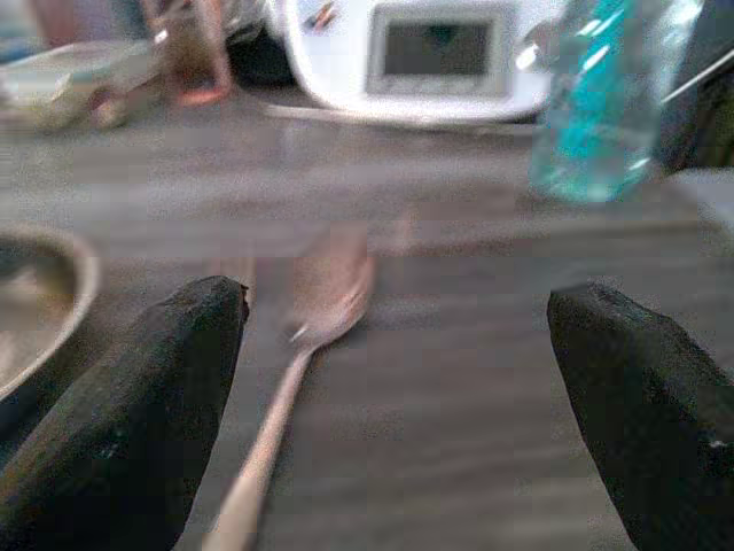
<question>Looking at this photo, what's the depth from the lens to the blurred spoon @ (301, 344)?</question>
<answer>19.9 centimetres</answer>
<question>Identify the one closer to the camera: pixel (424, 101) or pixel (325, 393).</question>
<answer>pixel (325, 393)</answer>
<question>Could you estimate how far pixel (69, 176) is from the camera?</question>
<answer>35.8 centimetres</answer>
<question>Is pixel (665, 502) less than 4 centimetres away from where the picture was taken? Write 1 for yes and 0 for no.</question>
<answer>0</answer>
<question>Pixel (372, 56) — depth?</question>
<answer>40.6 centimetres</answer>
